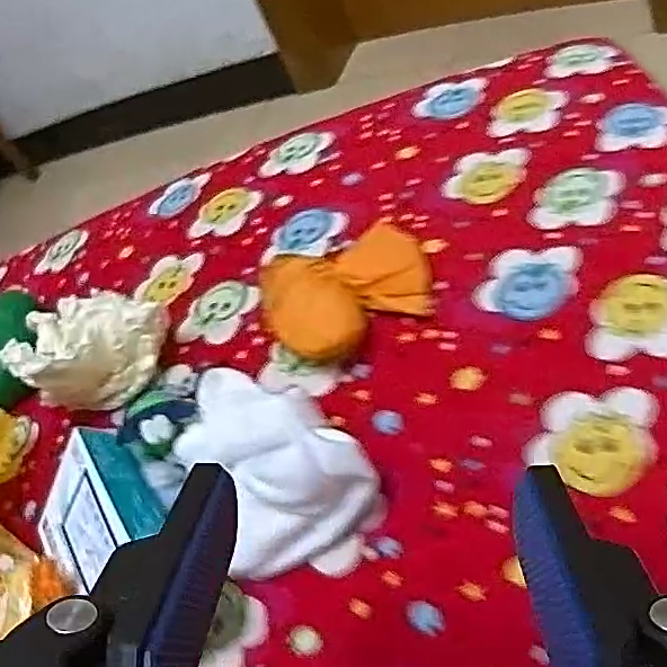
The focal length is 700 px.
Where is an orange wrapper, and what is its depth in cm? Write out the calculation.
Location: (341, 298)
Endpoints: (264, 325), (430, 268)
Size in pixels = sqrt((430 - 264)^2 + (325 - 268)^2) = 176 px
Actual size: about 6.6 cm
Depth = focal length * actual size / size in pixels = 700 * 6.6 / 176 = 26.2 cm
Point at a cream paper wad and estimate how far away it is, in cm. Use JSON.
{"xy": [91, 358], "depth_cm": 26.8}
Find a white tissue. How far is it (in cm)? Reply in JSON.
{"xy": [283, 477], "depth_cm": 19.3}
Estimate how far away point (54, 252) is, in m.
0.402
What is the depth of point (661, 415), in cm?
19.5
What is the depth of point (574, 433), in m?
0.203
